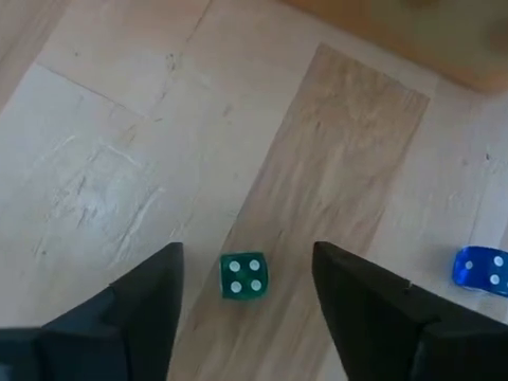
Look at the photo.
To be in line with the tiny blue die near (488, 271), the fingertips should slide 7 cm right.
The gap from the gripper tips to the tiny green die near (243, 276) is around 1 cm.
